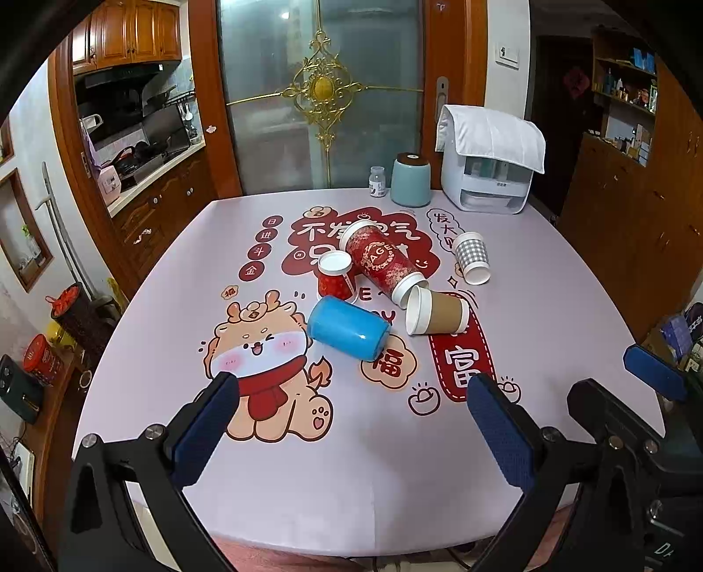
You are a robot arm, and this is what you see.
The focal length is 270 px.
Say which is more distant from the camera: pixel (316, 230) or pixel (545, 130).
pixel (545, 130)
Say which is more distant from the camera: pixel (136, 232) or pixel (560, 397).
pixel (136, 232)
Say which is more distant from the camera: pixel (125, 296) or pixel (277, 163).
pixel (125, 296)
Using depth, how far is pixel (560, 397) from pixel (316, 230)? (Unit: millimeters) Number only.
616
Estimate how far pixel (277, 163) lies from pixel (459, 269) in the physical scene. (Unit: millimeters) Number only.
662
